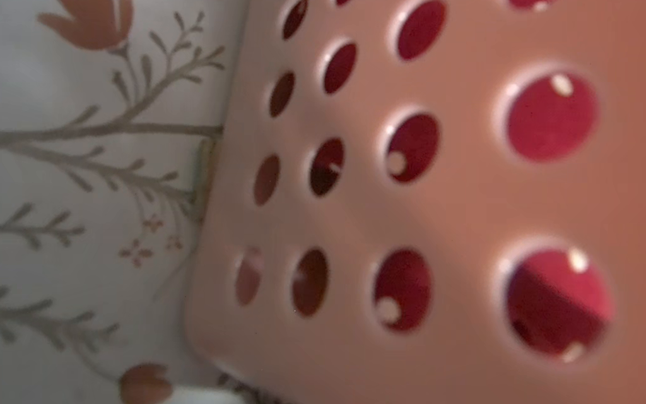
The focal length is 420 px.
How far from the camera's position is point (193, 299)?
85mm

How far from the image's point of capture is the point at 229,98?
3.69 inches

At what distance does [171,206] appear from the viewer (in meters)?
0.084

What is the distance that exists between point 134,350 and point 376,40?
0.212 feet

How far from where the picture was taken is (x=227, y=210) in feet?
0.273

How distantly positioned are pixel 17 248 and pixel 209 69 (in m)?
0.047

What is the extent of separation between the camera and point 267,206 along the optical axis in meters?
0.074

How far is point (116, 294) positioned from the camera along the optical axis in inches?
2.99

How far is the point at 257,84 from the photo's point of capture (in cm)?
8.6

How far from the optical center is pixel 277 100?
0.082 metres

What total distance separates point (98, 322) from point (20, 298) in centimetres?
1.2

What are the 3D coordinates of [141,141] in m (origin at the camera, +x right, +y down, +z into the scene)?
(-0.034, -0.011, 0.080)

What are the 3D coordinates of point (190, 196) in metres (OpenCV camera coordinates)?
(-0.027, -0.001, 0.086)

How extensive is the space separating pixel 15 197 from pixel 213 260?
0.033 metres

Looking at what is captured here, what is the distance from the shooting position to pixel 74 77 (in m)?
0.072

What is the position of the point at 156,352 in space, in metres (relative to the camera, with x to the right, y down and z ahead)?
(-0.030, 0.025, 0.080)
